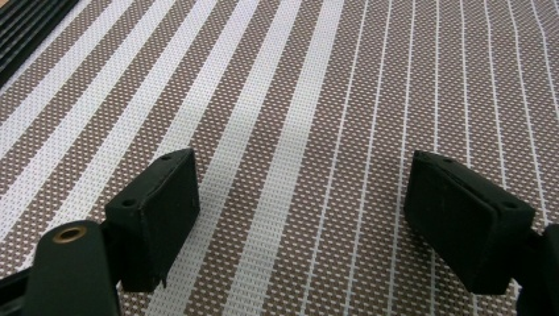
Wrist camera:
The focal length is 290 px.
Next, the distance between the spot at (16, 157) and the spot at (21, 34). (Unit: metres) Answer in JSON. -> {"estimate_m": 0.072}
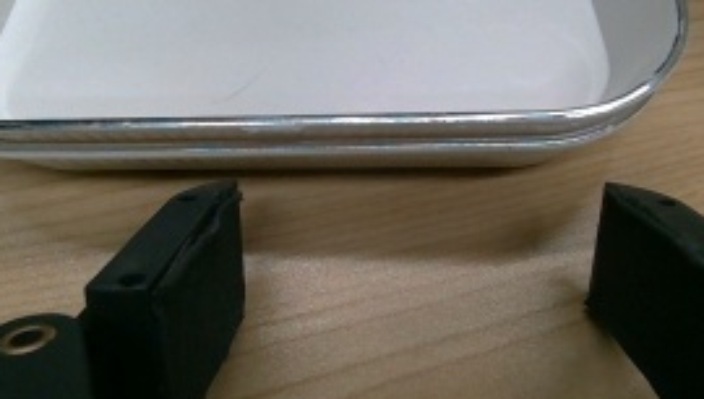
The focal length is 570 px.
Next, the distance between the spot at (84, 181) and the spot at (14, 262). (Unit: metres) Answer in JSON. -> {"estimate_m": 0.020}
